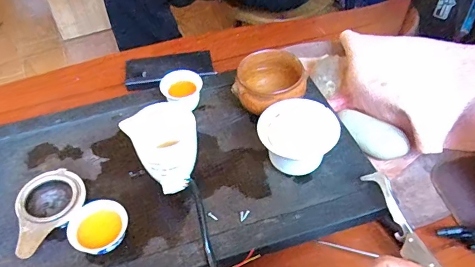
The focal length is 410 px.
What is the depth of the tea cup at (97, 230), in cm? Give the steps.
Opposite edges: (66, 226), (127, 226)
Real size ≈ 6.9 cm
Apparent size = 127 − 66 = 61 px
Depth = focal length × real size ÷ apparent size = 410 × 6.9 ÷ 61 = 46.4 cm
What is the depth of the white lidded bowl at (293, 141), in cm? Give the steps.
Opposite edges: (256, 132), (341, 132)
Real size ≈ 10.2 cm
Apparent size = 341 − 256 = 85 px
Depth = focal length × real size ÷ apparent size = 410 × 10.2 ÷ 85 = 49.2 cm
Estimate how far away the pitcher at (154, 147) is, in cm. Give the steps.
Opposite edges: (139, 111), (186, 187)
Real size ≈ 10.9 cm
Apparent size = √((186 − 139)² + (187 − 111)²) = 89 px
Depth = focal length × real size ÷ apparent size = 410 × 10.9 ÷ 89 = 50.2 cm
